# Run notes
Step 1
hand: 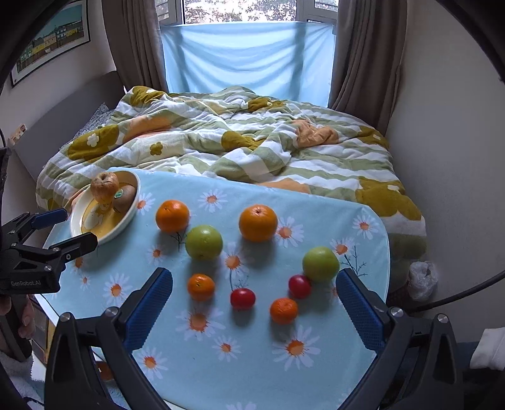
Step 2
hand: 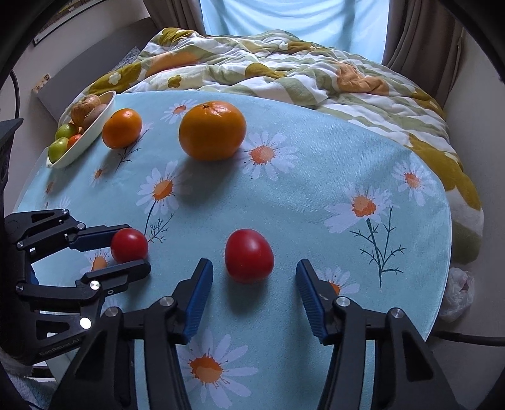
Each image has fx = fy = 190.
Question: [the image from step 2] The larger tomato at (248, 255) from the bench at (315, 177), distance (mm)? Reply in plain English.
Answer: The distance of the larger tomato at (248, 255) from the bench at (315, 177) is about 90 millimeters.

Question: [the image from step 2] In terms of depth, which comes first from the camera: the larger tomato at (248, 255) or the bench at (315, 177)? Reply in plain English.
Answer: Of the larger tomato at (248, 255) and the bench at (315, 177), the lower depth value goes to the larger tomato.

